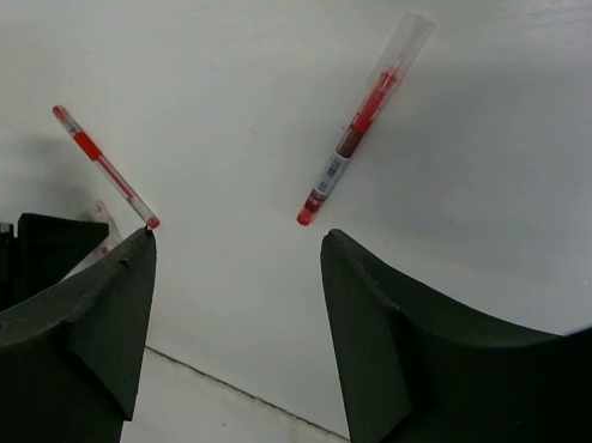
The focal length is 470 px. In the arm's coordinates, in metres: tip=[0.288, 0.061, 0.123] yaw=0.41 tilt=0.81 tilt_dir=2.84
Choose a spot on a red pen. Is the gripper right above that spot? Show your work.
Red pen: pixel (412, 31)
Where the gripper would land: (398, 137)
Gap right in the image ≈ 0.001 m
Gap up in the image ≈ 0.055 m
Image right, in the arm's axes = (cos(yaw), sin(yaw)) = (cos(0.41), sin(0.41)) = (0.917, 0.399)
Image up, in the arm's axes = (-sin(yaw), cos(yaw)) = (-0.399, 0.917)
Move = gap right · image right + gap up · image up = 0.001 · (0.917, 0.399) + 0.055 · (-0.399, 0.917) = (-0.021, 0.051) m
Target = tip + move = (0.288, 0.061) + (-0.021, 0.051) = (0.267, 0.112) m
Length of the move = √((-0.021)² + 0.051²) = 0.055 m
Lined up (within 0.02 m)? 0.055 ≥ 0.02, so no
